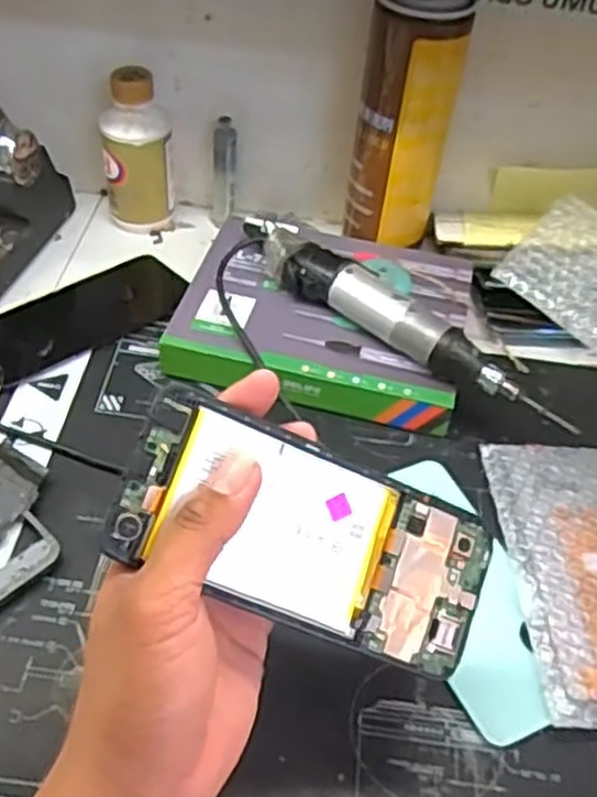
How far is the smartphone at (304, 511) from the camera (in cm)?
32.3
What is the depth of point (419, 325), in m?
0.496
